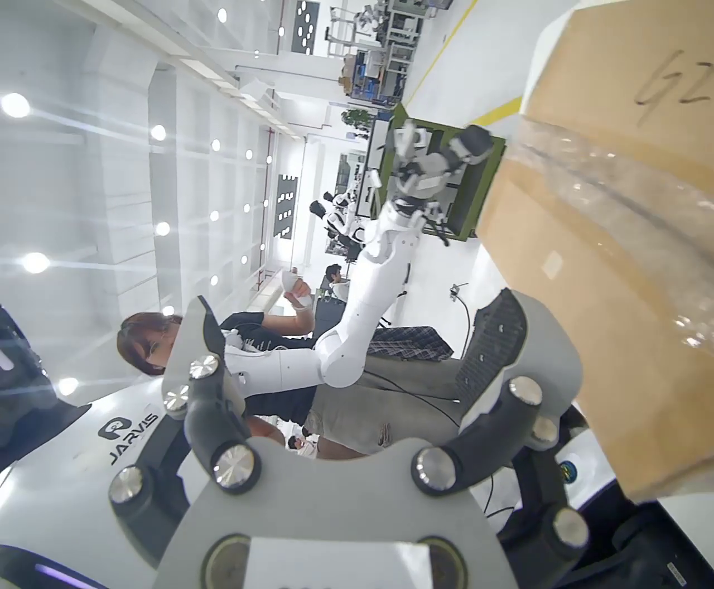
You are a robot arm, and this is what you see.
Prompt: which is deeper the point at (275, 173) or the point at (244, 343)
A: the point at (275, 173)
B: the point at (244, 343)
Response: A

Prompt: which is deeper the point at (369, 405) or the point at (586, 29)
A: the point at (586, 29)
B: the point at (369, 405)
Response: B

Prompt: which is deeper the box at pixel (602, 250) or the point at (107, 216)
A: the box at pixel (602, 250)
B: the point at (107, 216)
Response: B

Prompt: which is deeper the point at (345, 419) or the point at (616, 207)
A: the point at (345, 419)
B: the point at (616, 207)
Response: A

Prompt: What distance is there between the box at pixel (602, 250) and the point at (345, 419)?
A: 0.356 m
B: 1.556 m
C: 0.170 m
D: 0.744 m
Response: D

